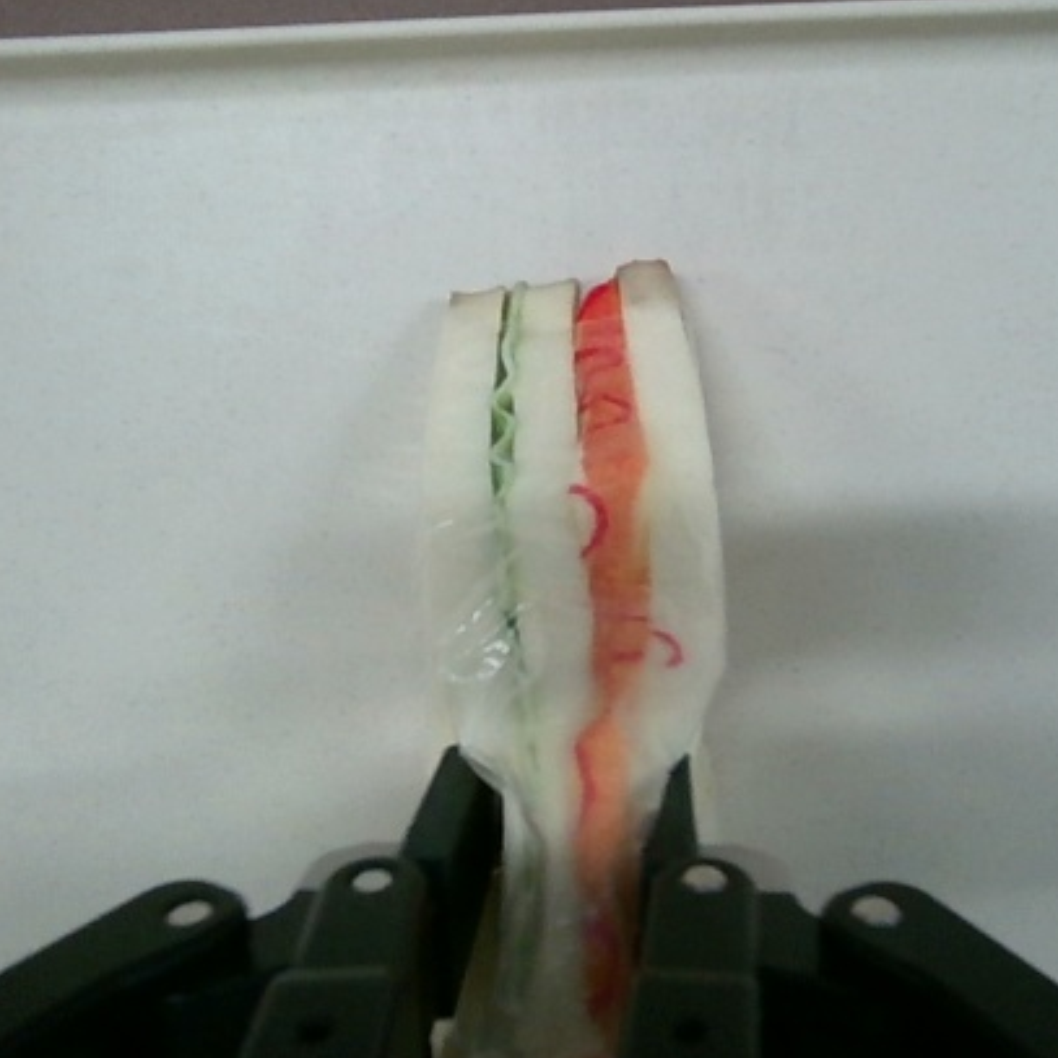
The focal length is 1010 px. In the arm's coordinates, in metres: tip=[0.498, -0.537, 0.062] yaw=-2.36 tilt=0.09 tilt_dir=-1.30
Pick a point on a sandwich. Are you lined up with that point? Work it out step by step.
Sandwich: pixel (580, 518)
Where the gripper would land: (571, 801)
Gap right in the picture ≈ 0.003 m
Gap up in the picture ≈ 0.047 m
Picture right, in the arm's axes = (cos(yaw), sin(yaw)) = (cos(-2.36), sin(-2.36)) = (-0.710, -0.704)
Picture up, in the arm's axes = (-sin(yaw), cos(yaw)) = (0.704, -0.710)
Move = gap right × picture right + gap up × picture up = 0.003 × (-0.710, -0.704) + 0.047 × (0.704, -0.710) = (0.031, -0.035) m
Goal = tip + move = (0.498, -0.537) + (0.031, -0.035) = (0.529, -0.572) m
Length of the move = √(0.031² + (-0.035)²) = 0.047 m
Lined up (within 0.02 m)? 0.047 ≥ 0.02, so no
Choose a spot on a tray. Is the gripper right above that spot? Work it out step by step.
Tray: pixel (1056, 362)
Where the gripper would land: (571, 801)
Gap right in the picture ≈ 0.104 m
Gap up in the picture ≈ 0.072 m
Picture right, in the arm's axes = (cos(yaw), sin(yaw)) = (cos(-2.36), sin(-2.36)) = (-0.710, -0.704)
Picture up, in the arm's axes = (-sin(yaw), cos(yaw)) = (0.704, -0.710)
Move = gap right × picture right + gap up × picture up = 0.104 × (-0.710, -0.704) + 0.072 × (0.704, -0.710) = (-0.023, -0.124) m
Goal = tip + move = (0.498, -0.537) + (-0.023, -0.124) = (0.475, -0.661) m
Length of the move = √((-0.023)² + (-0.124)²) = 0.126 m
Lined up (within 0.02 m)? 0.126 ≥ 0.02, so no
